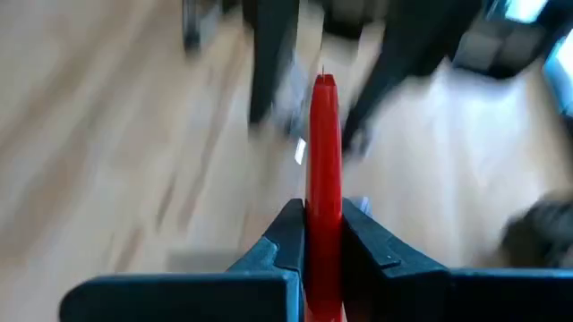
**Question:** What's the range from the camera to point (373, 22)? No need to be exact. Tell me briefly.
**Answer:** The depth is 145mm.

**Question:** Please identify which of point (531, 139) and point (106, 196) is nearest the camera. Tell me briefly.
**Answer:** Point (106, 196), I think.

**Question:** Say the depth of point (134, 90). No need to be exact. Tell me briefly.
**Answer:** I'd estimate 298mm.

